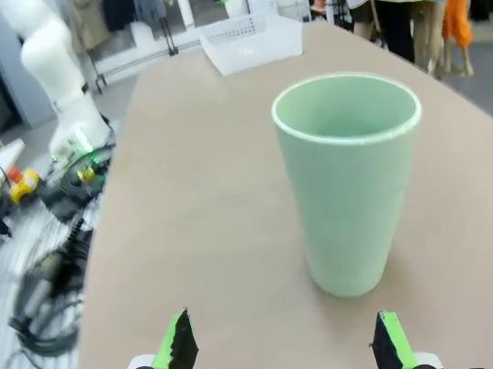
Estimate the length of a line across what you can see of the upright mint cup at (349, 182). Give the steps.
True span ≈ 7.1 cm
Edges: (296, 196), (411, 168)
Span in pixels = √((411 − 296)² + (196 − 168)²) = 118 px
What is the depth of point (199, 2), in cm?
303.8
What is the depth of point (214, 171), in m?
0.423
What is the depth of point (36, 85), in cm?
287.8
